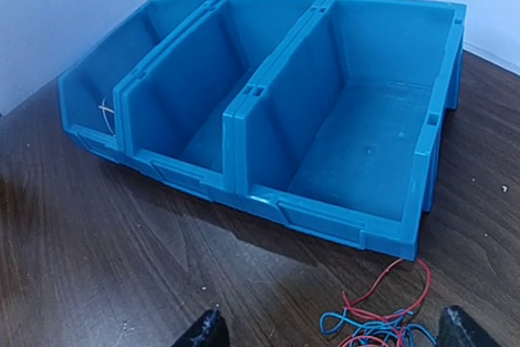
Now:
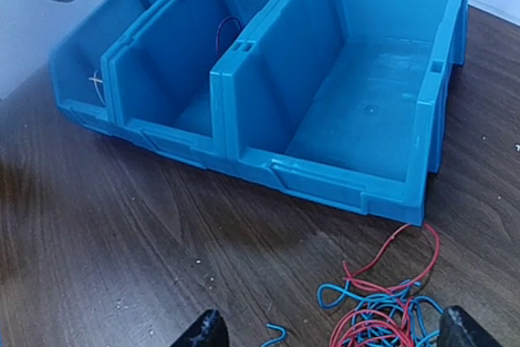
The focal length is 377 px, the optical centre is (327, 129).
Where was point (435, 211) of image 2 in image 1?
[426, 246]
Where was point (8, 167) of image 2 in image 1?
[9, 185]
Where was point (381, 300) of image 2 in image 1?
[376, 327]
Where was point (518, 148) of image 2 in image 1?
[504, 189]
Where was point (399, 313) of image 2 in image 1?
[393, 339]
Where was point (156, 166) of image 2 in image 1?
[162, 195]
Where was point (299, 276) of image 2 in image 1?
[300, 304]
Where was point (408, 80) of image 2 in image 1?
[404, 123]
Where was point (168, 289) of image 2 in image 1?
[174, 313]
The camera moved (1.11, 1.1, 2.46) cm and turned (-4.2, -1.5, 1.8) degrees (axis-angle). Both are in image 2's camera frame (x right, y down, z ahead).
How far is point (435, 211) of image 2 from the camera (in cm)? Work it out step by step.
Same point in image 1: (426, 246)
Lens distortion: too large to triangulate
Estimated depth ≈ 28.1 cm
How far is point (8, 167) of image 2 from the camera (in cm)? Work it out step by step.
Same point in image 1: (9, 185)
Lens distortion: too large to triangulate
Estimated depth ≈ 44.2 cm
